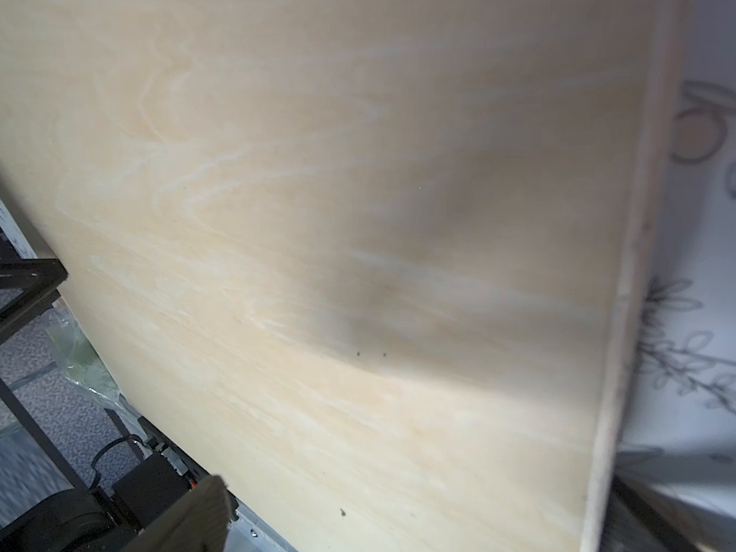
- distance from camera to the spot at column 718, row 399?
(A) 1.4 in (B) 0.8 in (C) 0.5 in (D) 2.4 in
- D
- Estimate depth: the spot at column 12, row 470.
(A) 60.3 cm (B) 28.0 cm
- A
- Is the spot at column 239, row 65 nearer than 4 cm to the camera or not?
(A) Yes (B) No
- B
